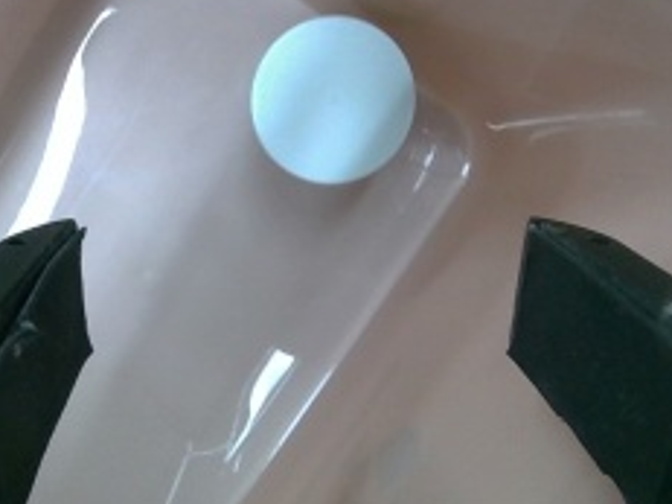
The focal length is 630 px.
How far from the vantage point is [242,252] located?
210mm

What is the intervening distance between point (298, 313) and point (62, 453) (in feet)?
0.315

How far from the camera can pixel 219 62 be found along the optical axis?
196 mm

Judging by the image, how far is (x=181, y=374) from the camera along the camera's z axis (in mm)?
215

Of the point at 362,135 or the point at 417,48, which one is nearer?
the point at 362,135

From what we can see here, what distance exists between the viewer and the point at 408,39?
0.196m

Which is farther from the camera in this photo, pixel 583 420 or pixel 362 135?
pixel 362 135

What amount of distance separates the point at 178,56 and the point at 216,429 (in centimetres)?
12.8

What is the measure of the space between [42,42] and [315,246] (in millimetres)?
110

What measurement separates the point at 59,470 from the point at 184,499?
4.5cm

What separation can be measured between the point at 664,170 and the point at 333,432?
0.458ft

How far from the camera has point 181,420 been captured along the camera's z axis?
0.716ft

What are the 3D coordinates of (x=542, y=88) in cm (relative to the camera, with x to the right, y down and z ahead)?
(4.9, -4.0, 16.1)

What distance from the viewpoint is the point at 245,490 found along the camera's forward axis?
22.8 centimetres

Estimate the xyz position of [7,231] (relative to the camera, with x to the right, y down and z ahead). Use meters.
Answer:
(-0.108, -0.006, 0.193)

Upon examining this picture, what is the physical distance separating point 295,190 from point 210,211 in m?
0.029

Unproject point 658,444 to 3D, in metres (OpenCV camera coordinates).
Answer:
(0.035, 0.021, 0.077)

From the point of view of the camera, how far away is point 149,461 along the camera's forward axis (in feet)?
0.718

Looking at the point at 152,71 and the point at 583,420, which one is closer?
the point at 583,420

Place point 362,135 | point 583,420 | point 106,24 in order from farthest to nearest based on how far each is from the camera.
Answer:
1. point 106,24
2. point 362,135
3. point 583,420

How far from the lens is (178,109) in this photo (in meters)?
0.196

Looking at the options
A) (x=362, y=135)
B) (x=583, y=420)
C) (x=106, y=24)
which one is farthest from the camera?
(x=106, y=24)

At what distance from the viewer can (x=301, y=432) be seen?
22.6cm
